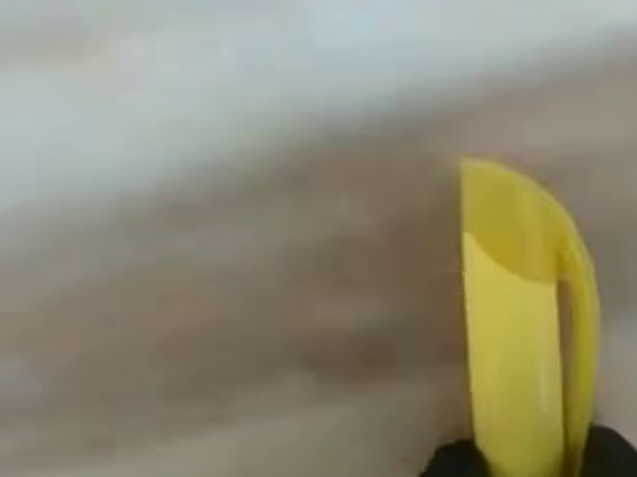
| camera-to-yellow pencil at [525, 348] distance | 4 inches |
| the surface at [236, 360] distance from lens | 4 inches |
| depth reading for the surface at [488, 181] | 4 inches |
